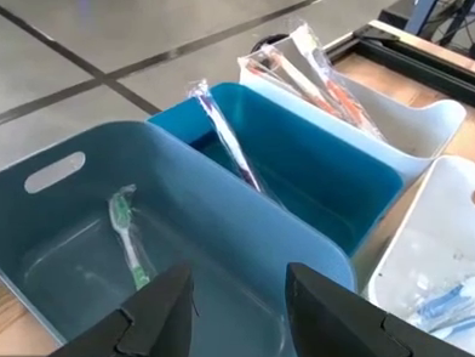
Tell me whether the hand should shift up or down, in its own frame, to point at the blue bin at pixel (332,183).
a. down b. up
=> a
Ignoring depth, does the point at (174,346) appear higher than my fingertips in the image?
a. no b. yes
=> a
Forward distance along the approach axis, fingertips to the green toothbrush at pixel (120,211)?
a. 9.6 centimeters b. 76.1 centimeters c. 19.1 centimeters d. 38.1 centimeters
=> c
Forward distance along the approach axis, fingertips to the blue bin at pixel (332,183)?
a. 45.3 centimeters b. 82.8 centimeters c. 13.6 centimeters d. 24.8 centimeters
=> d
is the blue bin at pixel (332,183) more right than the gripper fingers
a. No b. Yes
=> b
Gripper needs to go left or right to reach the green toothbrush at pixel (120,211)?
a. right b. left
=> b
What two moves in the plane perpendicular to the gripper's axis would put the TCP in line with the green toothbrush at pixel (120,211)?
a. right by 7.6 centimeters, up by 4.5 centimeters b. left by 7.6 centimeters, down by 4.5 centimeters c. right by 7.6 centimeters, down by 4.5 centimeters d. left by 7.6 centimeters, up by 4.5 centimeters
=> b
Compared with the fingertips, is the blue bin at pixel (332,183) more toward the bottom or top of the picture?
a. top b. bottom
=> a
